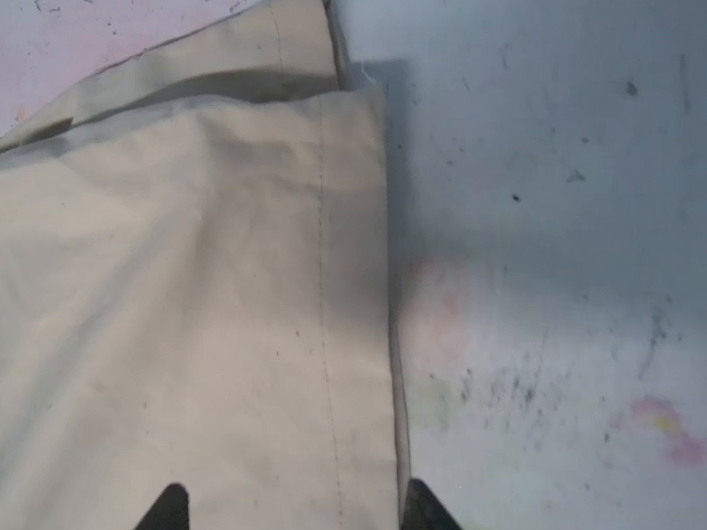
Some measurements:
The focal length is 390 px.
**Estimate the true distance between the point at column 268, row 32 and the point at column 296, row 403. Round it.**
~6 inches.

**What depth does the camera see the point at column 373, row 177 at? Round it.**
~6 inches.

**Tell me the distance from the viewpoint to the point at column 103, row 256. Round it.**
~6 inches.

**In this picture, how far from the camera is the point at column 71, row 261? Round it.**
~6 inches.

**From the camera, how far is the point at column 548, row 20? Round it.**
~6 inches.

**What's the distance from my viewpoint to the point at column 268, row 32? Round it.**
~7 inches.

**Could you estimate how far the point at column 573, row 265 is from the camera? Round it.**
~6 inches.

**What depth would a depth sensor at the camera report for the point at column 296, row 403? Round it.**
~7 inches.

